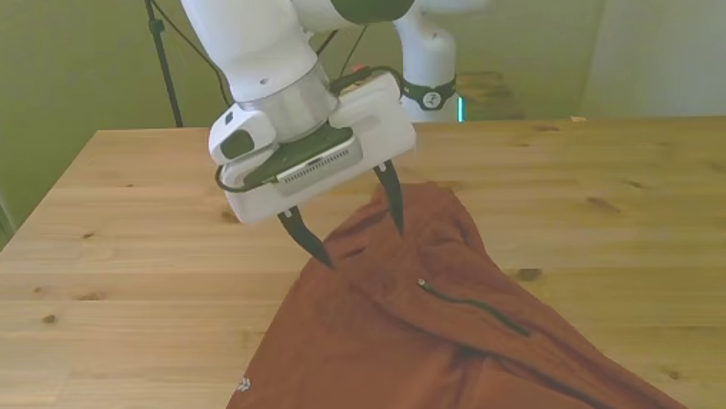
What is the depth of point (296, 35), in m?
0.491
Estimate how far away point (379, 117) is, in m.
0.546
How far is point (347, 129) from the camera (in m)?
0.548
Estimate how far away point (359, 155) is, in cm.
56.1
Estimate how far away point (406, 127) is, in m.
0.557
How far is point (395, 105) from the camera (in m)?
0.544
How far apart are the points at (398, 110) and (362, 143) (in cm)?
4.8
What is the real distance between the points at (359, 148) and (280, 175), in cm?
8.3
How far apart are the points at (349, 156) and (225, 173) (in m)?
0.123
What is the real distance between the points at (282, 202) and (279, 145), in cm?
6.5
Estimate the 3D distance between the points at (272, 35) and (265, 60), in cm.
2.3
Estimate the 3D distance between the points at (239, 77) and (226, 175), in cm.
10.1
